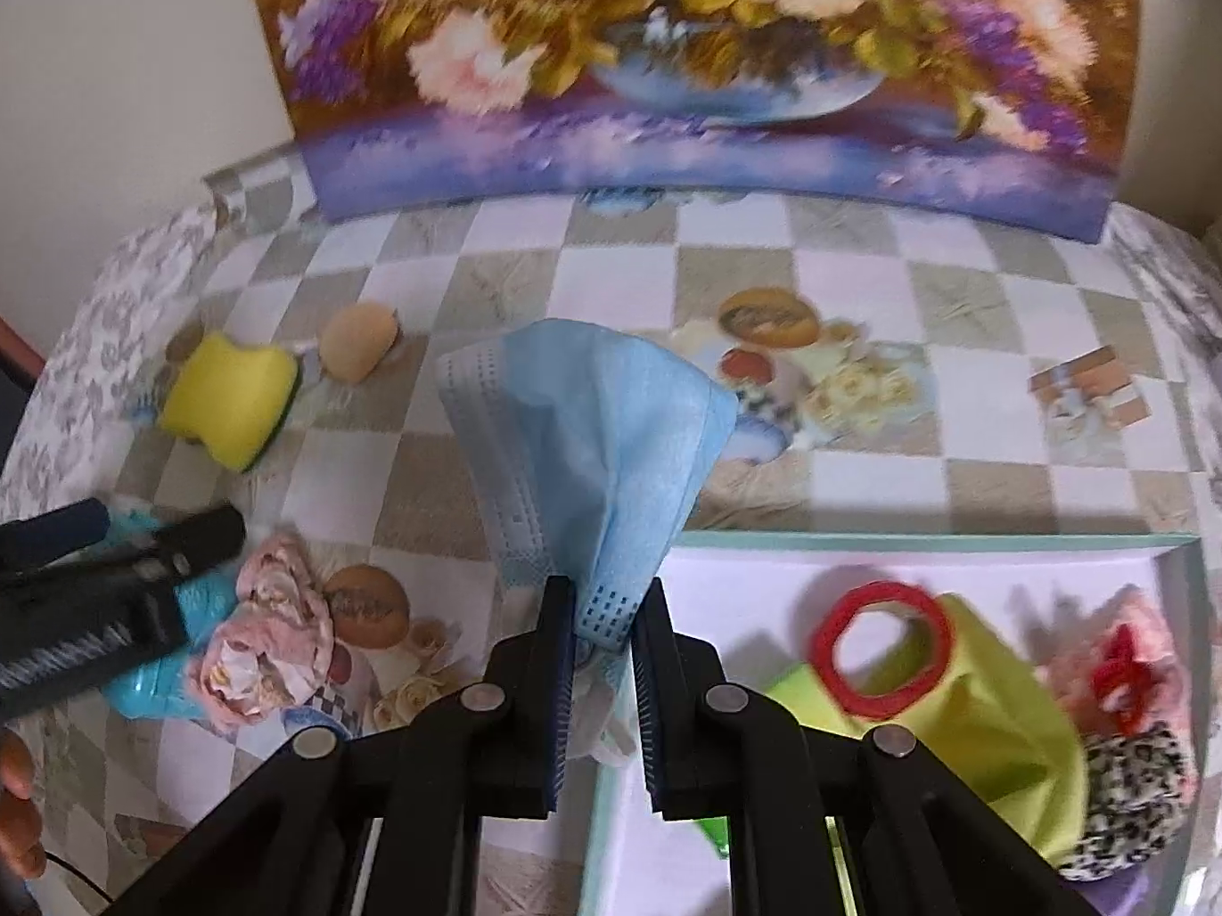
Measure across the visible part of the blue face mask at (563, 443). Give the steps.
Real span ≈ 6.1 cm
Endpoints: (497, 566), (623, 333)
Span in pixels = √((623 - 497)² + (566 - 333)²) = 265 px
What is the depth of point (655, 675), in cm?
8.6
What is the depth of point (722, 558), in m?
0.208
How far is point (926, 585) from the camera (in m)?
0.186
